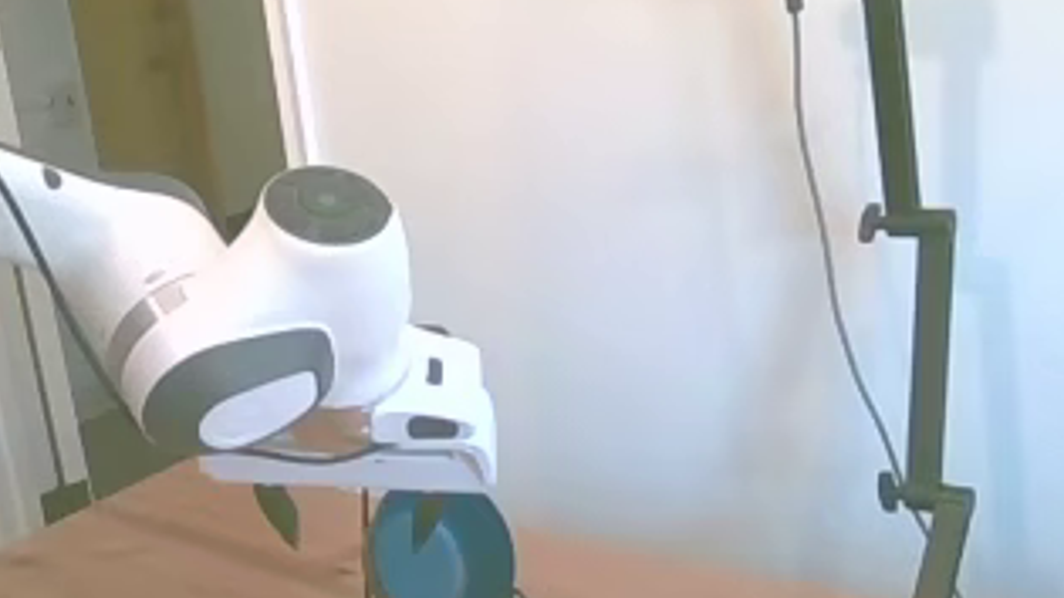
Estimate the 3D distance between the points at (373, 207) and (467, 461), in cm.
21.3
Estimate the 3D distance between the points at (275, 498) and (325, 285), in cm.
25.9
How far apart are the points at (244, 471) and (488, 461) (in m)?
0.163
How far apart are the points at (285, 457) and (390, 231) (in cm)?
21.5
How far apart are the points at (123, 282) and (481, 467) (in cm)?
26.6
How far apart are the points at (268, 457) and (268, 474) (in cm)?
1.9
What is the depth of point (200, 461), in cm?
87.8
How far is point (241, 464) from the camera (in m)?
0.877
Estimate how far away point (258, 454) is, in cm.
86.8
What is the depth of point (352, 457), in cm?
86.2
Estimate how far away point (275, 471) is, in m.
0.880
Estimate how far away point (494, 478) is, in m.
0.864
